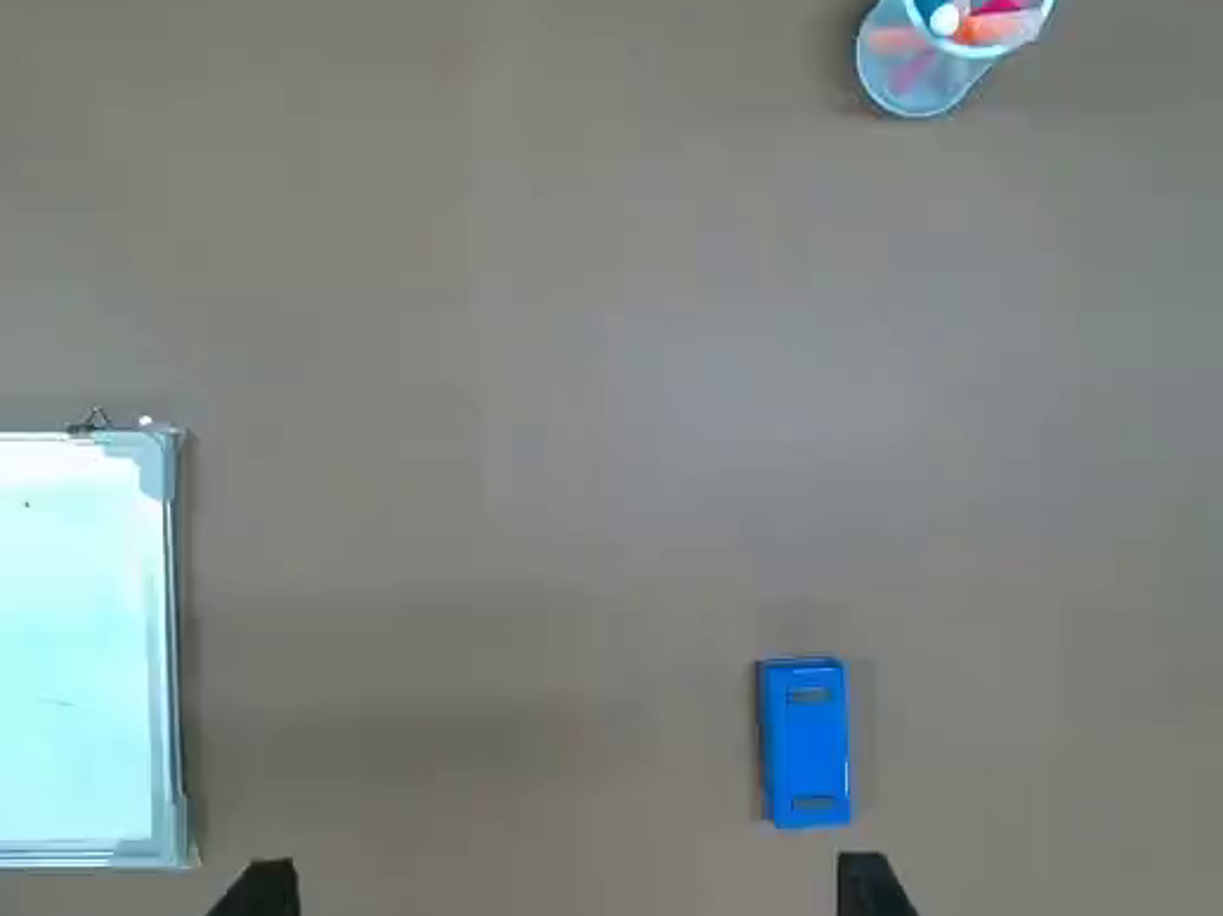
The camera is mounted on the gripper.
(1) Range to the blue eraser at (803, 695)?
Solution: Approximately 60 cm
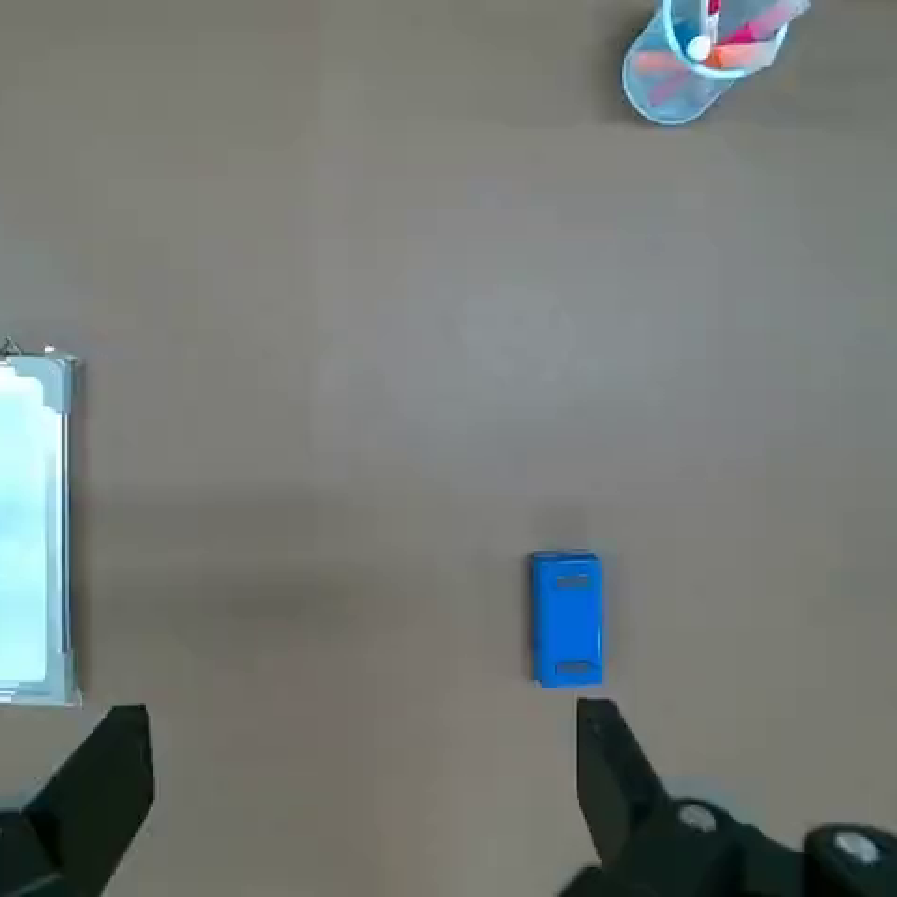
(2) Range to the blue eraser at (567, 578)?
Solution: Approximately 59 cm
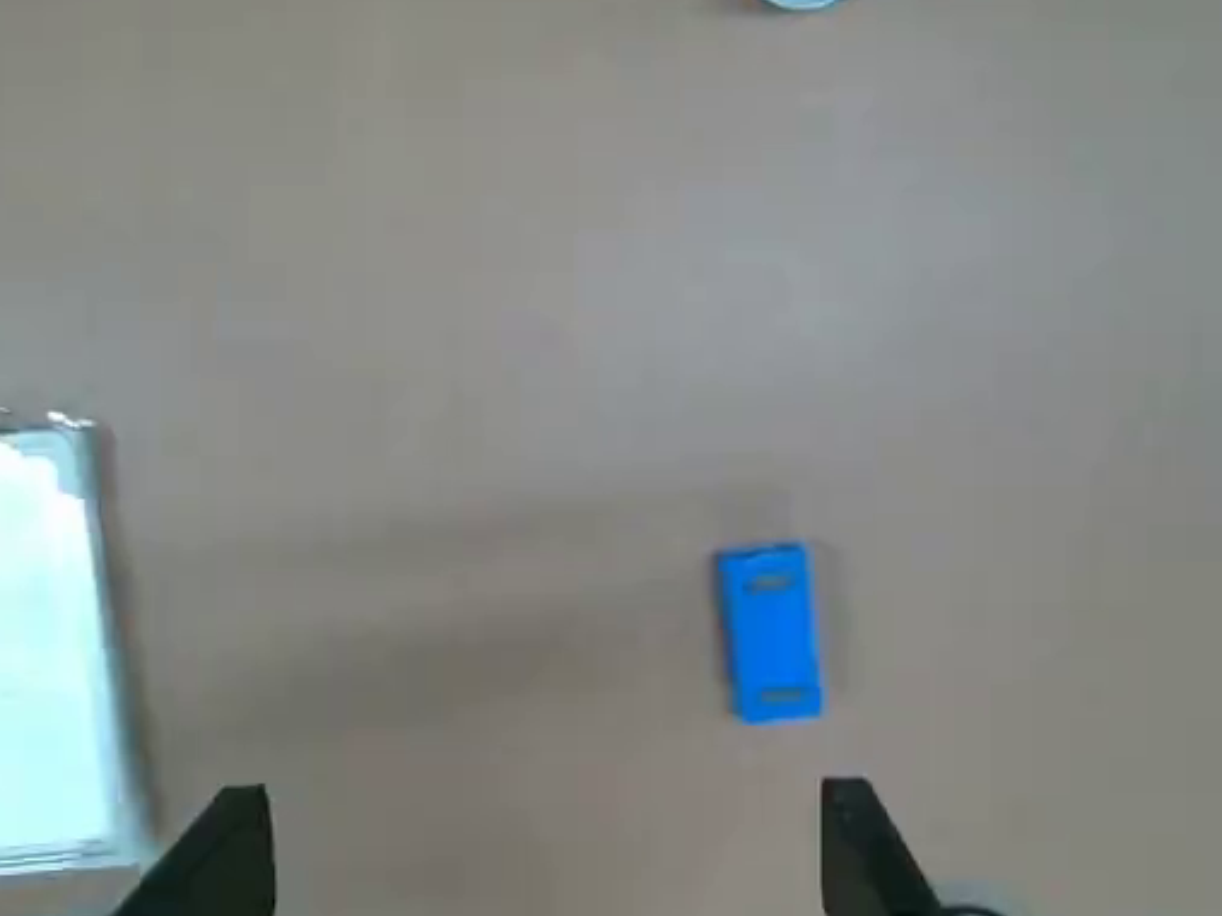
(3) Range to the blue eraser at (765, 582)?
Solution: Approximately 58 cm
